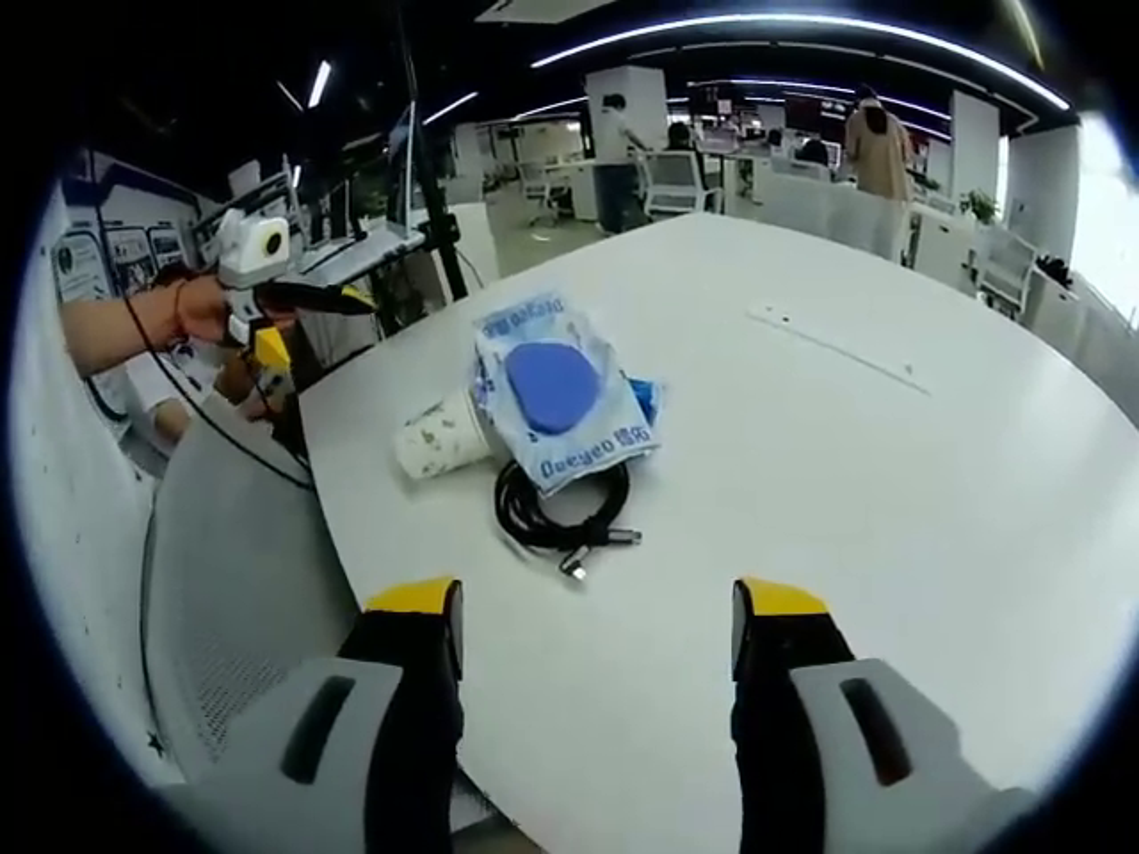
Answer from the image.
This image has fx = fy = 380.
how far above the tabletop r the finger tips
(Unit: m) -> 0.120
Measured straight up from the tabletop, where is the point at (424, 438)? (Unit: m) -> 0.051
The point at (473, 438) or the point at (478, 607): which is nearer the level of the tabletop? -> point at (478, 607)
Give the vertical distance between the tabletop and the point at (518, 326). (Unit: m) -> 0.074
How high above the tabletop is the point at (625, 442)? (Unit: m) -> 0.041
